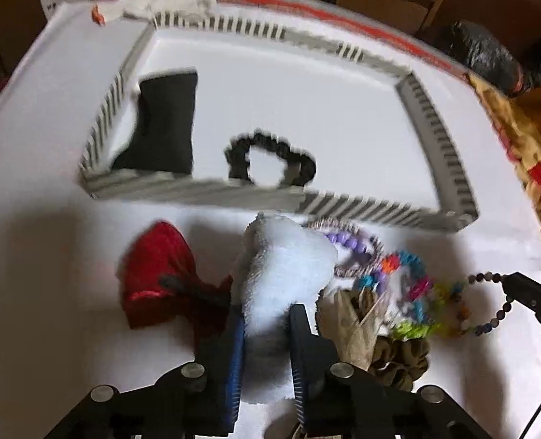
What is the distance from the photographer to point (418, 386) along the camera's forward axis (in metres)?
0.181

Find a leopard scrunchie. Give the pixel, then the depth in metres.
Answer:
(399, 357), 0.168 metres

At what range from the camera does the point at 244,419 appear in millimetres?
148

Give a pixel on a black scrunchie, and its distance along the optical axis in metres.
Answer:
[271, 154], 0.238 metres

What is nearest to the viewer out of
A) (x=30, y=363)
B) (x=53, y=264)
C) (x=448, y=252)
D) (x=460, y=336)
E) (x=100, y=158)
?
(x=30, y=363)

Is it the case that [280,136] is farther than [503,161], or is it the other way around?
[503,161]

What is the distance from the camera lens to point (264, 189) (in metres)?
0.183

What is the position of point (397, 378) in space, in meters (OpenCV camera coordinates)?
(0.084, 0.103, 0.162)

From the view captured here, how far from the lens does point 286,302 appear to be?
11.4cm

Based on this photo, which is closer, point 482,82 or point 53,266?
point 53,266

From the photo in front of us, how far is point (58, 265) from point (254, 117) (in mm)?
197

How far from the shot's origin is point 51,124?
0.202 m

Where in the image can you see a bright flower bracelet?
(413, 292)

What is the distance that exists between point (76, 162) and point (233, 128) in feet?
0.434

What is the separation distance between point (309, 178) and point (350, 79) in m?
0.189

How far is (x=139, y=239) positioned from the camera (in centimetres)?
18.1

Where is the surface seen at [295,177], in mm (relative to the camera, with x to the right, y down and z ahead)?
(19, -32, 224)

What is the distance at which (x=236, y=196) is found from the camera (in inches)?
7.46

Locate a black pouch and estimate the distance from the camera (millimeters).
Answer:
(162, 126), 183 millimeters

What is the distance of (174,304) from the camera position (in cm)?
15.9

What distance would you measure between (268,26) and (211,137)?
16.7 cm

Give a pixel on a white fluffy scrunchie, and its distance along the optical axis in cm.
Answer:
(283,270), 11.7 cm
